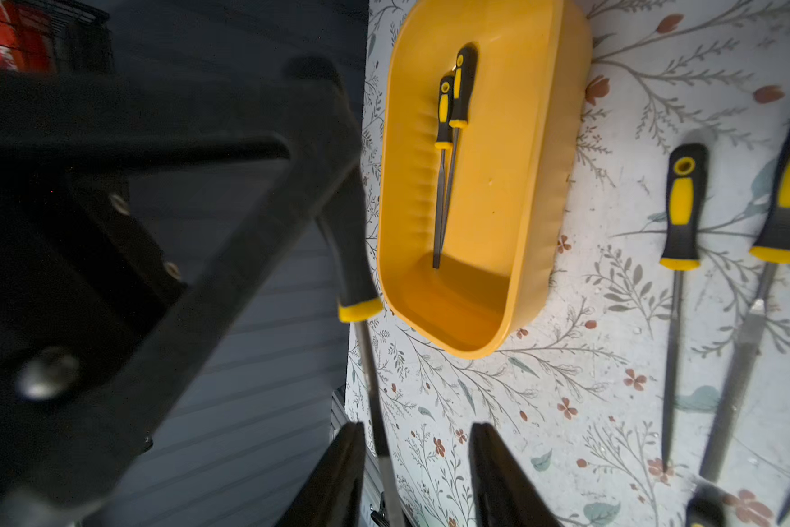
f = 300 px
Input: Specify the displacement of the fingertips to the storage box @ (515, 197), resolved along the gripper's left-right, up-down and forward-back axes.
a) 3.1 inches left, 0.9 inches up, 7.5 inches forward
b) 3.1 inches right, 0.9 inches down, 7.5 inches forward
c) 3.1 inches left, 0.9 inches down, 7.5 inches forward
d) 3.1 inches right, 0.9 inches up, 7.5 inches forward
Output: d
